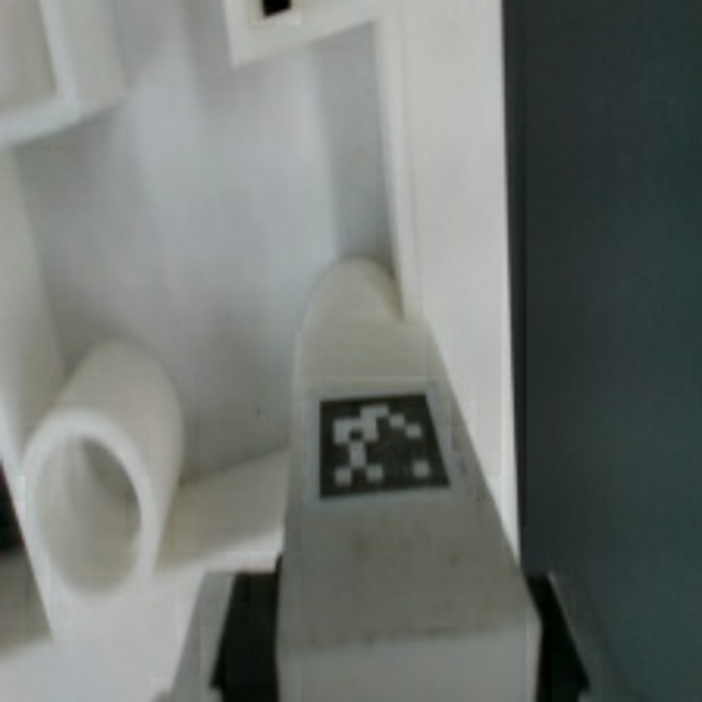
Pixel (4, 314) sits twelve centimetres from the camera.
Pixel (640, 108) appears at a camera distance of fourteen centimetres.
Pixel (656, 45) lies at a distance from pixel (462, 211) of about seven centimetres.
